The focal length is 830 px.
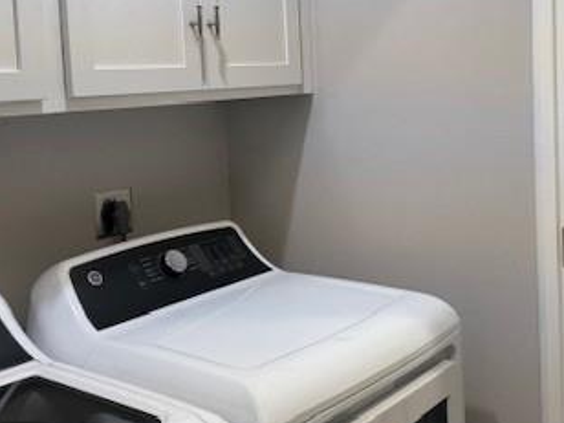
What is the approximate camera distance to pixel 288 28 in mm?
2083

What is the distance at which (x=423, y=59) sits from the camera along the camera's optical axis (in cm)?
196

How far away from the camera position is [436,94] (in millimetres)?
1956

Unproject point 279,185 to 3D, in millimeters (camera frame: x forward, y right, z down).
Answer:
(2324, -7, -74)

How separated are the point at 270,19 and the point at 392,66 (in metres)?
0.33

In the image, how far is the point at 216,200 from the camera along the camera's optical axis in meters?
2.41

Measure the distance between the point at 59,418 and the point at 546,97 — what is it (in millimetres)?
1132

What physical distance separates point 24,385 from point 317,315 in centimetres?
57

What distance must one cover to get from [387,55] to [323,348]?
0.84 m

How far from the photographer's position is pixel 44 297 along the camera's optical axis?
1.74 metres

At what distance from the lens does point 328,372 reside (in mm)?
1450

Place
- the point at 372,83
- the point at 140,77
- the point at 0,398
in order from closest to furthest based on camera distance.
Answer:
the point at 0,398 < the point at 140,77 < the point at 372,83

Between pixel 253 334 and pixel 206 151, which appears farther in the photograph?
pixel 206 151

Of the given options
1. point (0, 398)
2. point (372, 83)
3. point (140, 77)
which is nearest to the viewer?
point (0, 398)

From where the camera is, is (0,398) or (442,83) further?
(442,83)

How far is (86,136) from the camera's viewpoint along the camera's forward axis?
2034 millimetres

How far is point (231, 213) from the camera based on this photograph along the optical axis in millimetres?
2447

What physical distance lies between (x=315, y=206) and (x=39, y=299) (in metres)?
0.80

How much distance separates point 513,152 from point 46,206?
1.09 m

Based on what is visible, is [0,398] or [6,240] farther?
[6,240]

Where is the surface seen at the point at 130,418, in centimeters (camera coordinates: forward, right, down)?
(130, -23, 31)

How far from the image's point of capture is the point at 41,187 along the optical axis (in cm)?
195

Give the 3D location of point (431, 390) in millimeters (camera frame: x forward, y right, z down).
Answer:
(1674, 296, 352)
